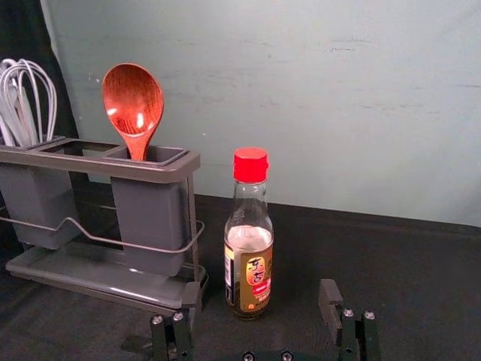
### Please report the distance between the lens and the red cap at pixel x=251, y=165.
About 237 mm.

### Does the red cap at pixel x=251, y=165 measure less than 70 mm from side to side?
Yes.

